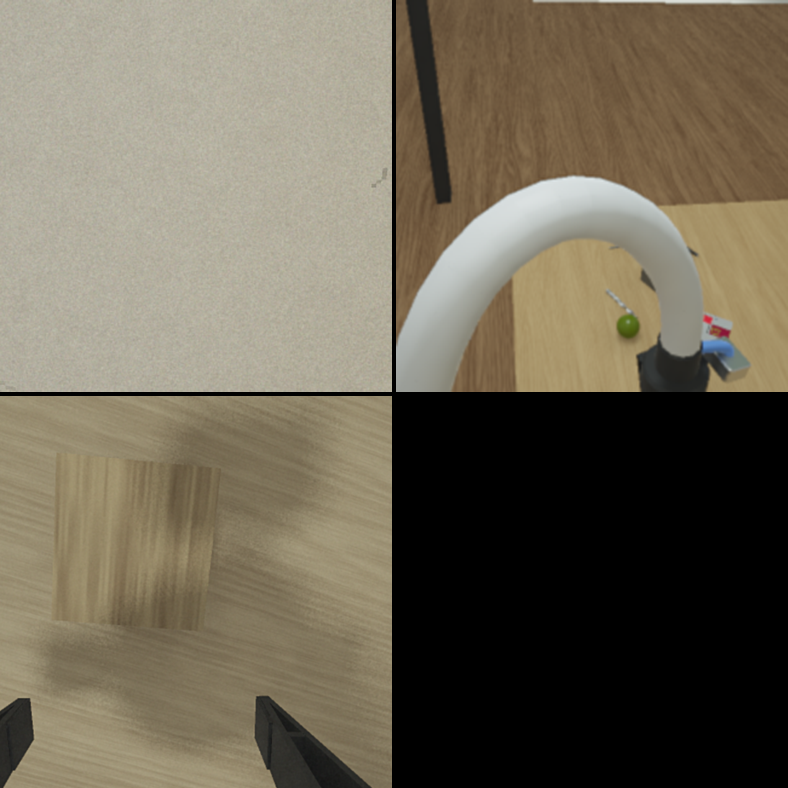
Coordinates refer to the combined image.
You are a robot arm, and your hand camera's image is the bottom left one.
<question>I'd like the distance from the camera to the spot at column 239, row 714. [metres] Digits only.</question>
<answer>0.165</answer>
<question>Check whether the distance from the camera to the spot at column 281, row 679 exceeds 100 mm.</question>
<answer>yes</answer>
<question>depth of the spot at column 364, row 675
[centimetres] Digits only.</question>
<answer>16.8</answer>
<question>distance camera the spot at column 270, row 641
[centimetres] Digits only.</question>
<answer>16.0</answer>
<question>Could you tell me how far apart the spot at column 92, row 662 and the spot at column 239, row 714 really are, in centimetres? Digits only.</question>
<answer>6.9</answer>
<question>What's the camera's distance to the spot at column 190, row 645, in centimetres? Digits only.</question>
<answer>15.6</answer>
